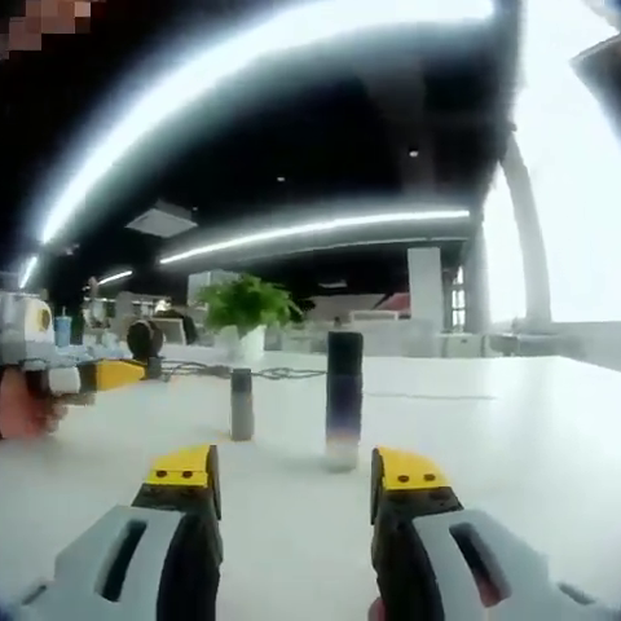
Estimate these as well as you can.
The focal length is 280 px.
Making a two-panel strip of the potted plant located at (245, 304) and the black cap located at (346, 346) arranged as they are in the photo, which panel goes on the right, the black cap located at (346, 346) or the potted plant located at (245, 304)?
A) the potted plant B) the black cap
B
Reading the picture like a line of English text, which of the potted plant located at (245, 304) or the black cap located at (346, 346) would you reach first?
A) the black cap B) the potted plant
B
